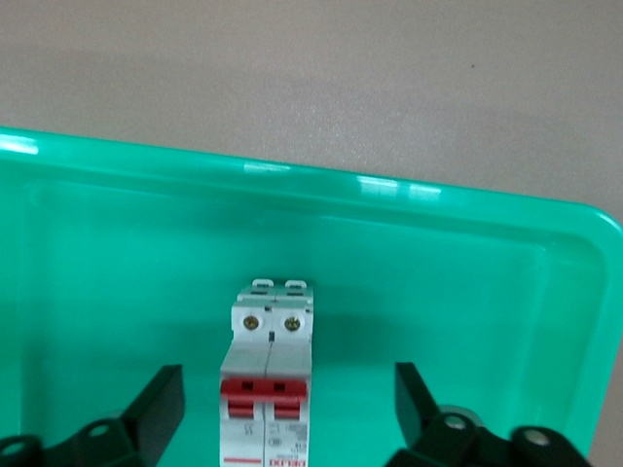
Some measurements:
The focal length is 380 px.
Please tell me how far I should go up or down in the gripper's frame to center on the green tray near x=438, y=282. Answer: up: 1.1 inches
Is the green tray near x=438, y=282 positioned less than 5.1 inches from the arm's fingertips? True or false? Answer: true
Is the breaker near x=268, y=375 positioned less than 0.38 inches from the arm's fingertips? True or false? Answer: false
